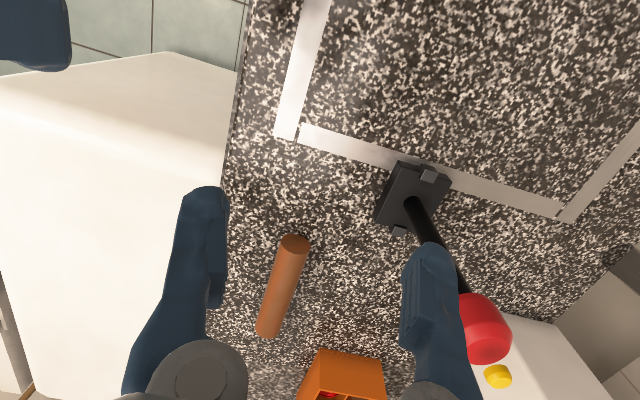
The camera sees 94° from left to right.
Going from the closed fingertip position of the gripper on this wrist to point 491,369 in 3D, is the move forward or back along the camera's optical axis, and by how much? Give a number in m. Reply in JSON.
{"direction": "forward", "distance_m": 0.124}

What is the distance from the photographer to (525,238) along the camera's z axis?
561mm

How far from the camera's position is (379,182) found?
1.665ft

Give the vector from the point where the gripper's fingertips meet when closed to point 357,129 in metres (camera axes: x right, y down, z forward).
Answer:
(0.057, -0.123, 0.341)

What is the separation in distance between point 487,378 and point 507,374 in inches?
0.61

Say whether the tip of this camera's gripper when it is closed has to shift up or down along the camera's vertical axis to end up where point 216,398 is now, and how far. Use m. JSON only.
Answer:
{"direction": "down", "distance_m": 0.021}

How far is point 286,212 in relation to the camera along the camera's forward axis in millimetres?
540

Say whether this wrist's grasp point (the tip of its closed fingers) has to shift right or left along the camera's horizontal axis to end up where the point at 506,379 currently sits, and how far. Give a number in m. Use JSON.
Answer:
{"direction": "right", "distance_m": 0.149}

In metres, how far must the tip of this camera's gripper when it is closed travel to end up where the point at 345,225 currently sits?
0.434

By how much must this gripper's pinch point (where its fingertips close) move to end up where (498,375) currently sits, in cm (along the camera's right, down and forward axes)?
(14.3, 12.6, 11.9)

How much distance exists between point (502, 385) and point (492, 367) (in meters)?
0.015

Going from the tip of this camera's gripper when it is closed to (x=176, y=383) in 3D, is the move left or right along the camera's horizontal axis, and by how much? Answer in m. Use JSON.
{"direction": "left", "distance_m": 0.027}

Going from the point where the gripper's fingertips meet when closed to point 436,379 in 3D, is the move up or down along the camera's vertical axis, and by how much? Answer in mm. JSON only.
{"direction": "down", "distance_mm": 30}

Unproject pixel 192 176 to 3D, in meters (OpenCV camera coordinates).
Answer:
(-0.242, -0.045, 0.570)

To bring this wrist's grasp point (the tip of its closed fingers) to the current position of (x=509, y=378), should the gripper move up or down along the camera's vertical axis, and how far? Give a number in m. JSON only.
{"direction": "down", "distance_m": 0.128}

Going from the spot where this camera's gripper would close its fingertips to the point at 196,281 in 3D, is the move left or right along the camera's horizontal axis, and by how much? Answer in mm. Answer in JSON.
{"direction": "left", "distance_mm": 32}

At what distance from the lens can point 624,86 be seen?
1.400 feet

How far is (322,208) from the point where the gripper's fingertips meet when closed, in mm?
412

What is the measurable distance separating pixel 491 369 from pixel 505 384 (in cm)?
1.5

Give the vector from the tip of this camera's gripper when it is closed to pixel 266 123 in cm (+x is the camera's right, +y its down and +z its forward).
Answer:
(-8.2, -13.2, 33.8)
